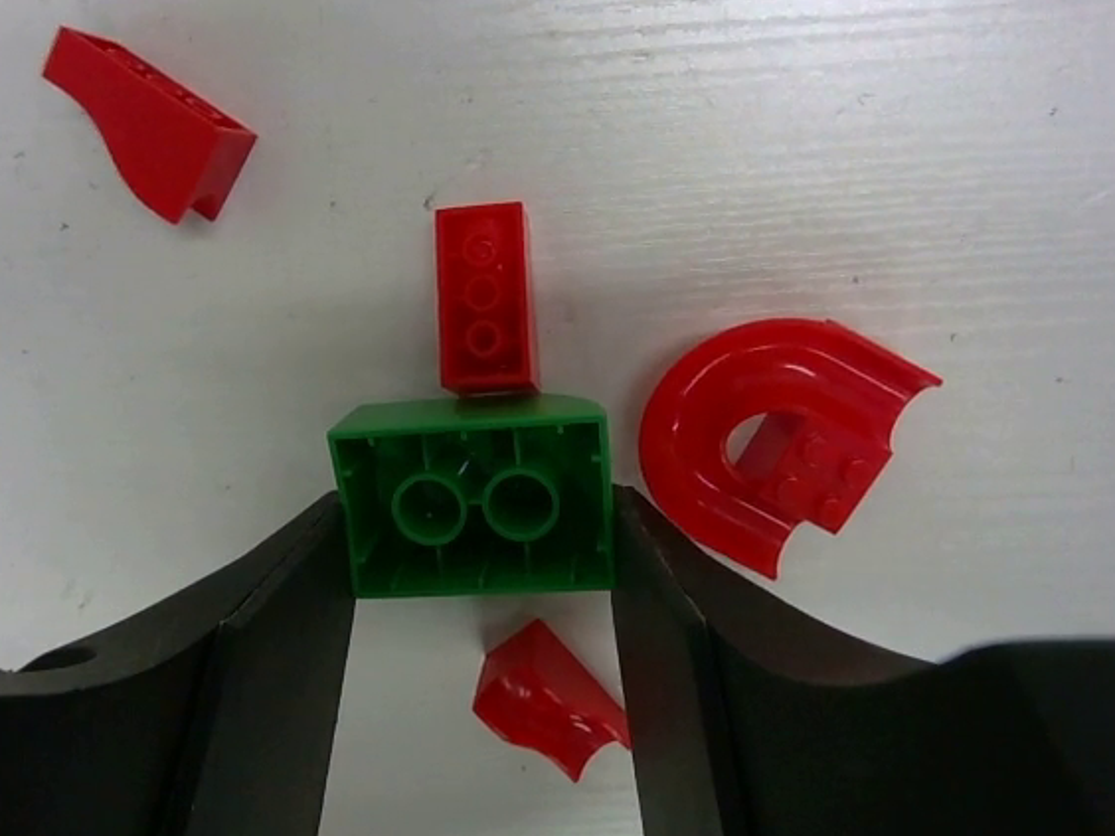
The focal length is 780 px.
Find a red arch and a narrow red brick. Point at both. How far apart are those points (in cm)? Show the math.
Red arch: pixel (766, 443), depth ~ 14.2 cm
Narrow red brick: pixel (485, 297), depth ~ 13.8 cm
Difference across the image ~ 5.7 cm
Depth difference = 14.2 - 13.8 = 0.4 cm
Distance = sqrt(difference across the image**2 + depth difference**2) = sqrt(5.7**2 + 0.4**2) = 5.7 cm
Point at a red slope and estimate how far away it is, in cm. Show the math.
Pixel: (149, 121)
Edge pixels: (113, 160), (168, 78)
Size in pixels = sqrt((168 - 113)**2 + (160 - 78)**2) = 99 px
Actual size ~ 1.8 cm
Distance = focal length * actual size / size in pixels = 780 * 1.8 / 99 = 14.2 cm
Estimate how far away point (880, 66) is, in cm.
13.3
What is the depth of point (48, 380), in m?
0.164
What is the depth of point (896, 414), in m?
0.132
